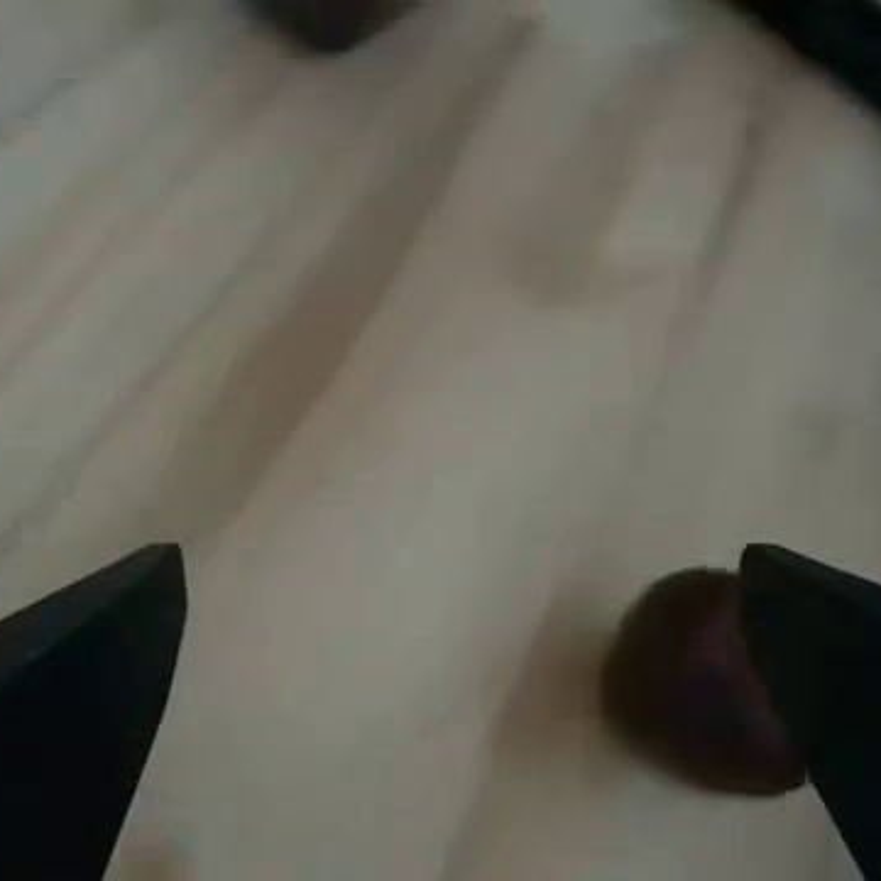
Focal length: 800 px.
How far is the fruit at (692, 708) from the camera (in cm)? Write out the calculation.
Actual span ≈ 6.0 cm
Opposite edges: (650, 590), (722, 790)
Span in pixels = sqrt((722 - 650)^2 + (790 - 590)^2) = 213 px
Distance from the camera = focal length * actual span / span in pixels = 800 * 6.0 / 213 = 22.5 cm
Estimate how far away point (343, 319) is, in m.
0.298
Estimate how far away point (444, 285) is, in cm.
31.9
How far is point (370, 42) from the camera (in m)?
0.352
